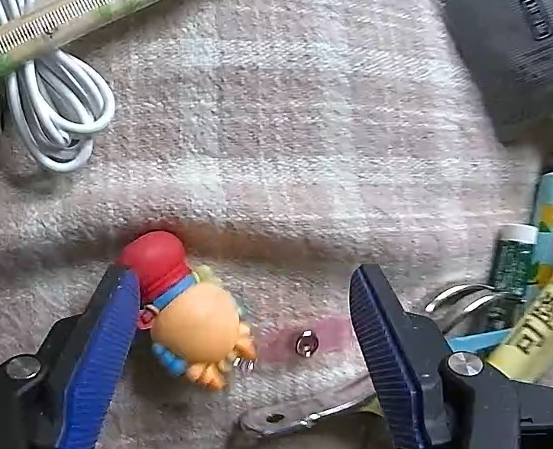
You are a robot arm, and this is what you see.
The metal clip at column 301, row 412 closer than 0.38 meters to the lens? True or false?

true

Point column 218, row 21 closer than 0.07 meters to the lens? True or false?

false

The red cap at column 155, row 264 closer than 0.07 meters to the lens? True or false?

false

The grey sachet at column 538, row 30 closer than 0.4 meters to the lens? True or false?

true

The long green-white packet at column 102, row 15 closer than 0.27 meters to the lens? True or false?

true

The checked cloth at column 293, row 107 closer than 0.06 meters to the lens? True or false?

false

